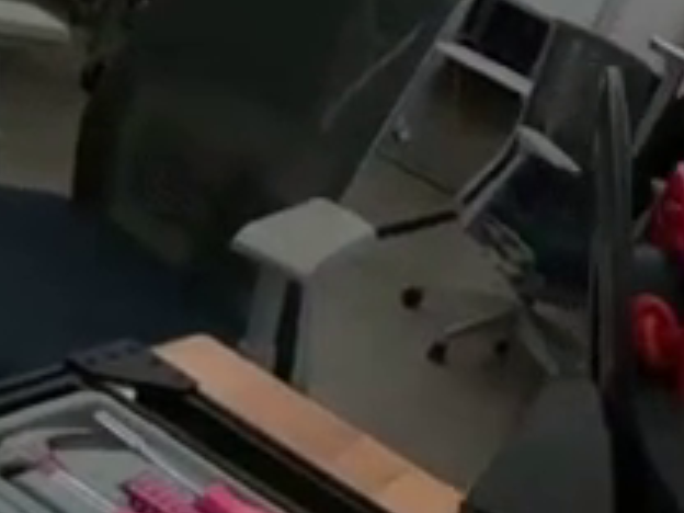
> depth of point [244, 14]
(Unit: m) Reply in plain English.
Point [244, 14] appears at a camera distance of 1.60 metres.
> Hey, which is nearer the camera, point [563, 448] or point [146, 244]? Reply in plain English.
In this photo, of point [563, 448] and point [146, 244], the one closer to the camera is point [563, 448].
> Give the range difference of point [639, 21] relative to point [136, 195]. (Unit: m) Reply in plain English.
Along the optical axis, point [639, 21] lies beyond point [136, 195] by 2.83 metres.
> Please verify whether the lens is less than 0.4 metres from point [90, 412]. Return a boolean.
False
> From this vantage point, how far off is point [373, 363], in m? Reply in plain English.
Judging by eye, point [373, 363] is 2.90 metres from the camera.
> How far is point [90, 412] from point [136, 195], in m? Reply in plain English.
The distance from point [90, 412] to point [136, 195] is 1.04 metres.
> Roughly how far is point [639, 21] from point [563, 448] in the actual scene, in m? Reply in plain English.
The vector from point [639, 21] to point [563, 448] has a length of 4.71 metres.
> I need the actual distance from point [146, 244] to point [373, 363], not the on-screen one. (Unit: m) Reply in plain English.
The distance separating point [146, 244] and point [373, 363] is roughly 1.34 metres.
